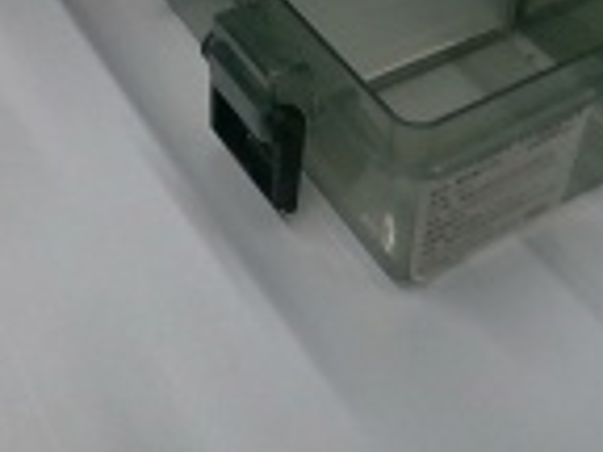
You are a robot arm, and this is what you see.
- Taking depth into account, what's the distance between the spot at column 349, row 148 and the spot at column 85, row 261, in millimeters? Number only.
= 56
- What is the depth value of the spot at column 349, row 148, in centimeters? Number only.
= 15.2
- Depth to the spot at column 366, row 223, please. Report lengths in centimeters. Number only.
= 16.4
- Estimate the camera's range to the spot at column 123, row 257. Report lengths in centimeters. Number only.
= 17.2
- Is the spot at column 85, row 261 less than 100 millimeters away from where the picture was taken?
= No
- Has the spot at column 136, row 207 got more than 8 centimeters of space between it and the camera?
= Yes
